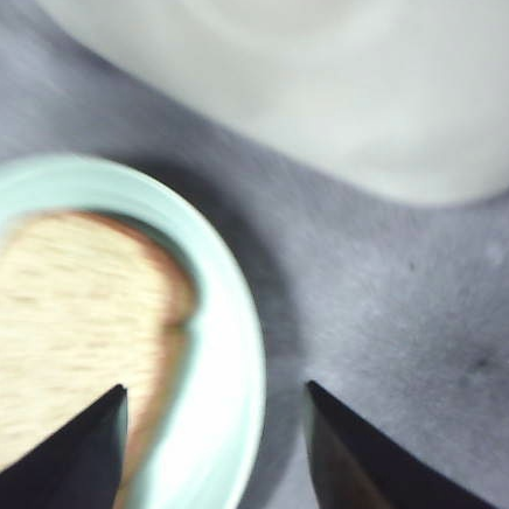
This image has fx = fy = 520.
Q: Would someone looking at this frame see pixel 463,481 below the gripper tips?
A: Yes.
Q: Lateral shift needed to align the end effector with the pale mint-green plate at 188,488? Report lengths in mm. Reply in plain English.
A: 11 mm to the left to line up with the pale mint-green plate at 188,488.
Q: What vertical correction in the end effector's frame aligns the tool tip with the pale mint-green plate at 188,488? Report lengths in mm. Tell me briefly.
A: Go 89 mm down.
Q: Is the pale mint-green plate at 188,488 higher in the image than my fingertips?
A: No.
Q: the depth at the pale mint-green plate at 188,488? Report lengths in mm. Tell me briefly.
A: 217 mm or so.
